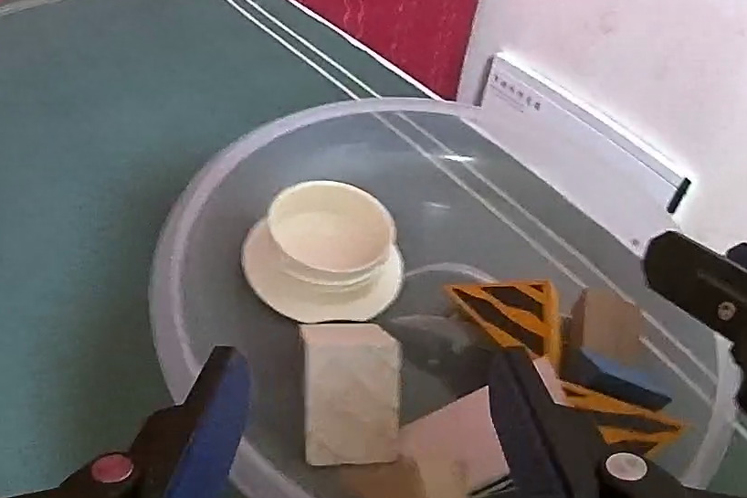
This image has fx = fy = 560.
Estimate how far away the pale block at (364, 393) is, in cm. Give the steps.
Actual size ≈ 3.0 cm
Edges: (303, 396), (401, 392)
Size in pixels = √((401 − 303)² + (396 − 392)²) = 98 px
Depth = focal length × actual size ÷ size in pixels = 560 × 3.0 ÷ 98 = 17.1 cm
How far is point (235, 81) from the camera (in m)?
0.337
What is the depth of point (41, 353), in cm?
17.9
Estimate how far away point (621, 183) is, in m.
0.256
